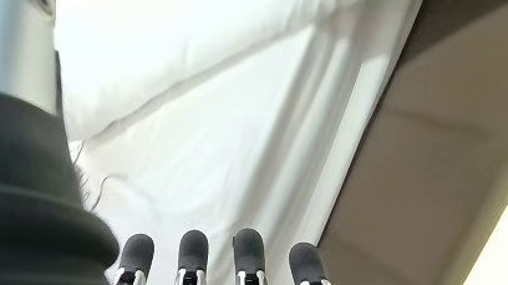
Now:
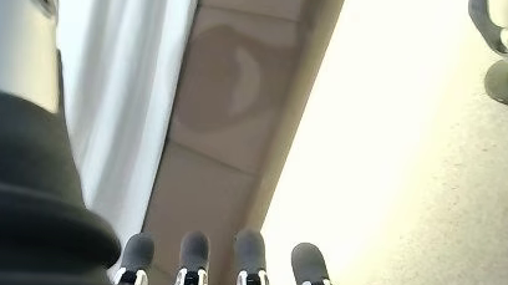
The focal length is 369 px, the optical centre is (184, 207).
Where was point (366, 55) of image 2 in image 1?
out of view
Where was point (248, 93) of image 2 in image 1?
[430, 201]
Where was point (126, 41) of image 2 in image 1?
[303, 139]
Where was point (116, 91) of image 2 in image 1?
[285, 182]
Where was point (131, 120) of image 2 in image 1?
[294, 209]
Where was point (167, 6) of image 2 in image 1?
[348, 110]
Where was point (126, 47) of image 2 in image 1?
[302, 144]
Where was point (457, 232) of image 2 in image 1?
out of view
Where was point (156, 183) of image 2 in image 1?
hidden
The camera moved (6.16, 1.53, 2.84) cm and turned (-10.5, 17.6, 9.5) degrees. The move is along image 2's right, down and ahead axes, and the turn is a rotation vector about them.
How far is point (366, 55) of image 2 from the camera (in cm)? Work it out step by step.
Match in image 1: out of view, so can't triangulate
Depth ≈ 58.1 cm
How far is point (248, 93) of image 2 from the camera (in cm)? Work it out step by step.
Match in image 1: (430, 201)
Lens distortion: small
Corrected for the turn = (430, 201) rotated by (10.5, -17.6, -9.5) degrees = (286, 110)
Parallax in x = 286 − 248 = 38 px
Pixels from centre = 286 − 184 = 102 px
Depth = (focal length × move right − pixels from centre × move ahead) ÷ parallax = (369 × 6.16 − 102 × 2.84) ÷ 38 = (2273.04 − 289.68) ÷ 38 = 1983.36 ÷ 38 = 52.2 cm
